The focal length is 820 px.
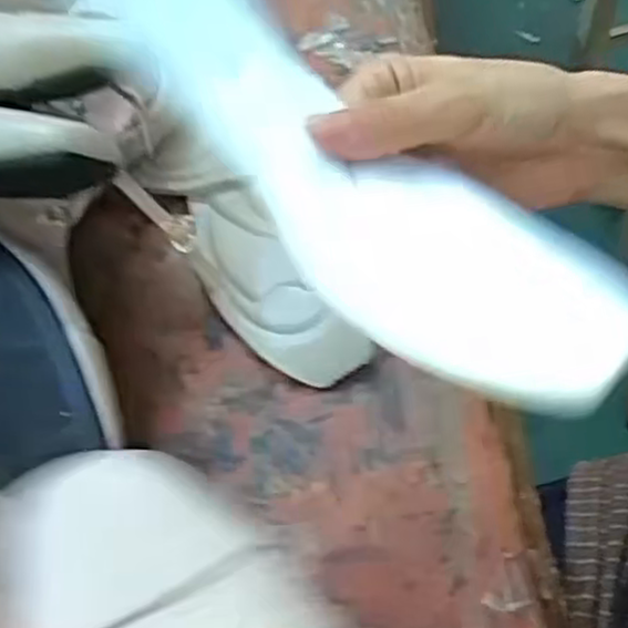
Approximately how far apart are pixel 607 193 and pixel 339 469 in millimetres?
186

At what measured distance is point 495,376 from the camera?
0.719 feet

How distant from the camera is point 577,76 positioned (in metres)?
0.31

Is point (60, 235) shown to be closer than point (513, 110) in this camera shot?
No

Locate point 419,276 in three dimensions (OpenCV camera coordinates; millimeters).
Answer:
(33, -11, 248)

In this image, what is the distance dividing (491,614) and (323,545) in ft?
0.28

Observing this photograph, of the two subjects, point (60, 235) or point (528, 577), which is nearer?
point (528, 577)

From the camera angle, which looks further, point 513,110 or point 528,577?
point 528,577

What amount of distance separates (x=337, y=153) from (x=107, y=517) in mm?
137

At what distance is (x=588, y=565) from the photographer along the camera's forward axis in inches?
17.01

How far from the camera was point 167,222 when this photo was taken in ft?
1.50

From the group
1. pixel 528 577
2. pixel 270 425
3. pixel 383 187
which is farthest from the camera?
pixel 270 425

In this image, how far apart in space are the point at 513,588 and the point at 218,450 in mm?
161

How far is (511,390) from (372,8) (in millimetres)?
461

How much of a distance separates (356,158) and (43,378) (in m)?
0.18

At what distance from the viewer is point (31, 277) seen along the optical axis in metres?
0.40

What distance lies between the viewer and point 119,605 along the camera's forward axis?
24.3cm

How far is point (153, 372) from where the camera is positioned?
449mm

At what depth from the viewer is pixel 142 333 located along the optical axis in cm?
46.6

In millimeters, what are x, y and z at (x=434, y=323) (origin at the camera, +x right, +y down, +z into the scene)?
(36, 3, 234)

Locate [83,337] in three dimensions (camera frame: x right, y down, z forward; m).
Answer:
(-0.099, 0.011, 0.381)

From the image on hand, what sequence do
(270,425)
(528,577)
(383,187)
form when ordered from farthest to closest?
(270,425) > (528,577) > (383,187)

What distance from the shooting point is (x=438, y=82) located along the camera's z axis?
29.6cm
